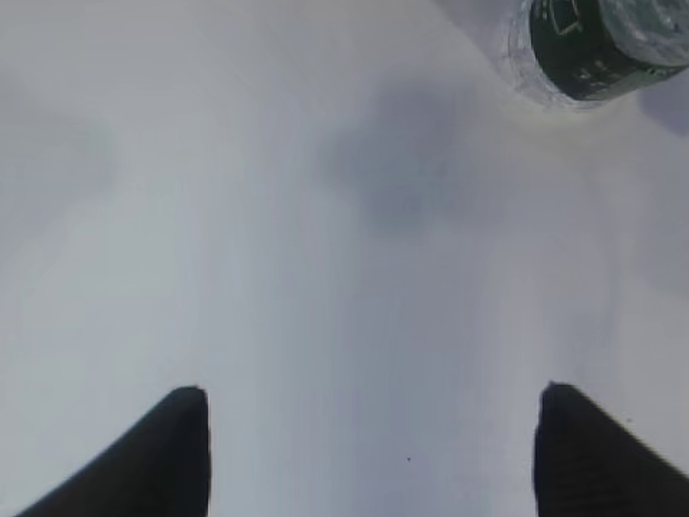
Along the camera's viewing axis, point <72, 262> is 275 mm out.
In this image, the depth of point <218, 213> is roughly 285 mm.
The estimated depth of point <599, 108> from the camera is 314 mm.
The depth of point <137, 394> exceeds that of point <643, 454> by 183 mm.
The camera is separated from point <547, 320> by 304 mm.
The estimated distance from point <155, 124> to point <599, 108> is 192 mm.
